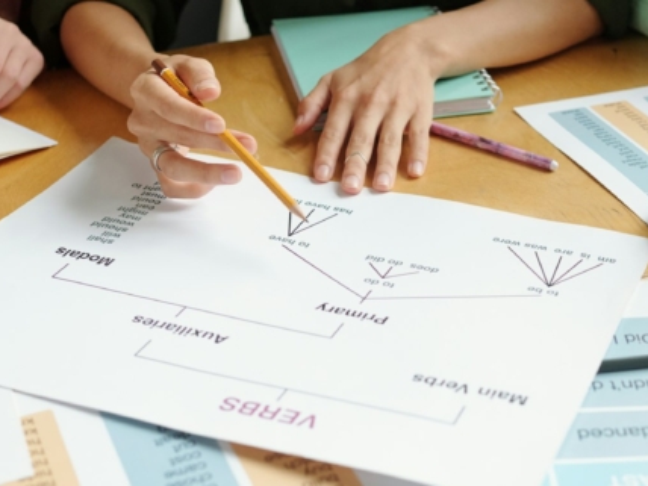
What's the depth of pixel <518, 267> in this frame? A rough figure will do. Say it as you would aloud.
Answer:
six hundred fifty-two millimetres
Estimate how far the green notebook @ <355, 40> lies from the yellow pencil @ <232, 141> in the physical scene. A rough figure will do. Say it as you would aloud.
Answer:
two hundred forty-one millimetres
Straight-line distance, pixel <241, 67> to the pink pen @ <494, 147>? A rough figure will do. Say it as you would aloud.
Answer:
two hundred forty-four millimetres
